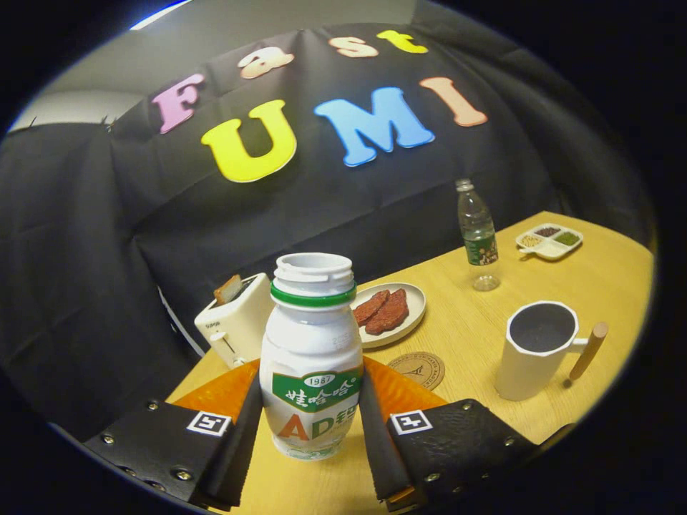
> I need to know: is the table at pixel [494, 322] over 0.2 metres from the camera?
yes
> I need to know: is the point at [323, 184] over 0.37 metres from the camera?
yes
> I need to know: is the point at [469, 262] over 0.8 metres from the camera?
no
